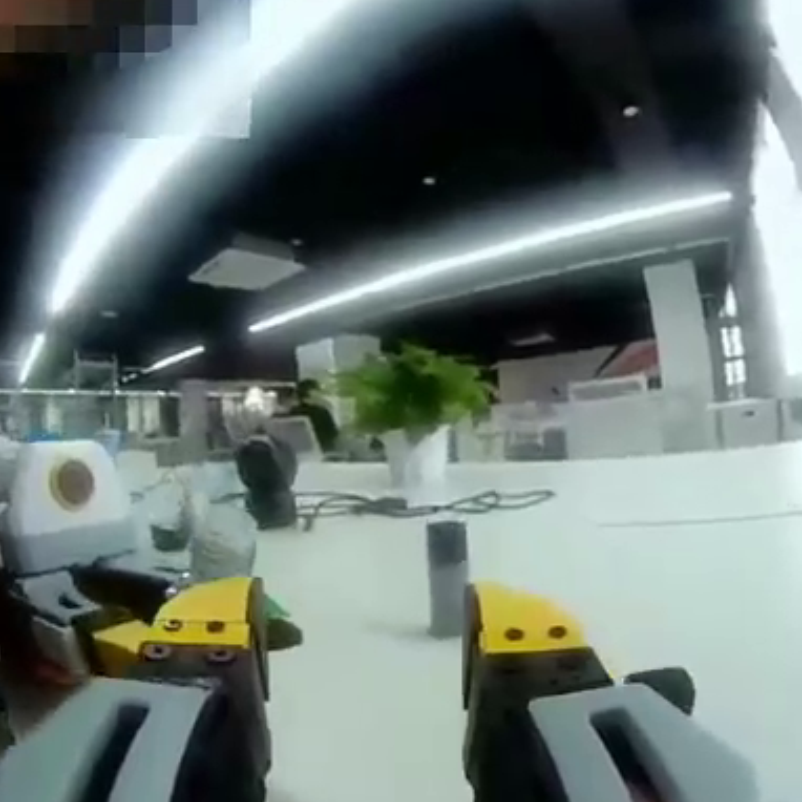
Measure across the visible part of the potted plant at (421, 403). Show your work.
Real size ≈ 25.5 cm
Endpoints: (379, 434), (475, 365)
Size in pixels = sqrt((475 - 379)^2 + (434 - 365)^2) = 118 px
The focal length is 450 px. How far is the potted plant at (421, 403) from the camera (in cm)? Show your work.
Distance from the camera = focal length * real size / size in pixels = 450 * 25.5 / 118 = 97.2 cm
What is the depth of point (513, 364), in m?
5.379
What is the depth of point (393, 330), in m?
5.633
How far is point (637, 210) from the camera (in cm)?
326.6
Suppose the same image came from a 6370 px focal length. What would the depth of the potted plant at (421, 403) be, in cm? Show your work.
Distance from the camera = focal length * real size / size in pixels = 6370 * 25.5 / 118 = 1376.6 cm
